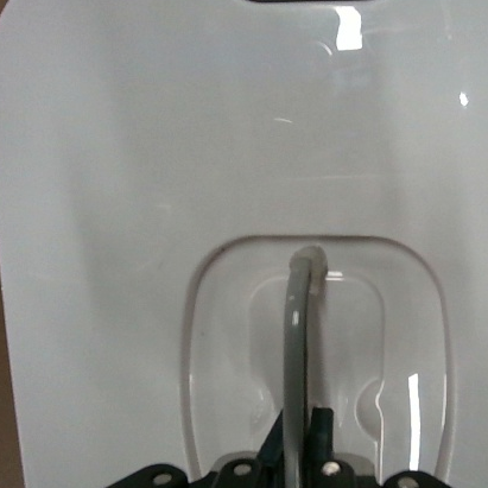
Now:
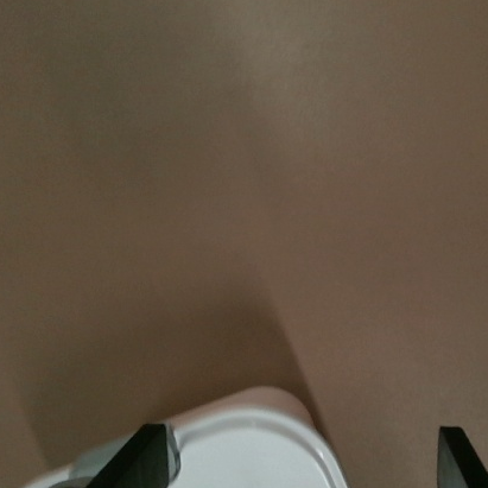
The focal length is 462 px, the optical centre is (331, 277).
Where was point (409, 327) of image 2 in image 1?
out of view
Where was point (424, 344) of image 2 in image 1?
out of view
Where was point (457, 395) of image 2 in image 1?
out of view
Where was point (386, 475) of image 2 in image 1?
out of view
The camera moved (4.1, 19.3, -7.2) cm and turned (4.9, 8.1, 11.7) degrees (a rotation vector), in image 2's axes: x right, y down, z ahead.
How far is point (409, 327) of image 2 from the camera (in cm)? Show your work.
Match in image 1: out of view, so can't triangulate
Estimated depth ≈ 42.7 cm
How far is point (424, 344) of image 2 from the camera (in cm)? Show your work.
Match in image 1: out of view, so can't triangulate
Estimated depth ≈ 42.8 cm
